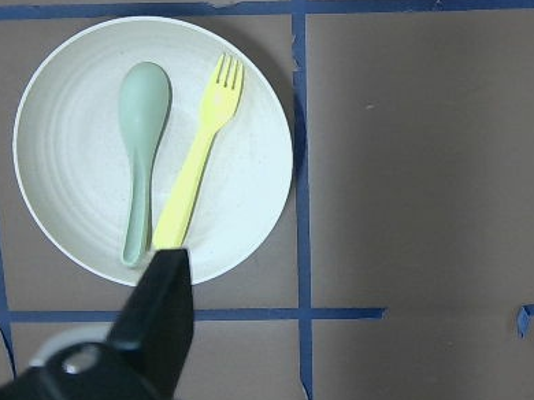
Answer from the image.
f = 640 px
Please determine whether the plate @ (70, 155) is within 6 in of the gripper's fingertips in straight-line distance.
no
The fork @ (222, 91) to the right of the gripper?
no
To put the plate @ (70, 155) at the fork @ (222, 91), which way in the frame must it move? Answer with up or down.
up
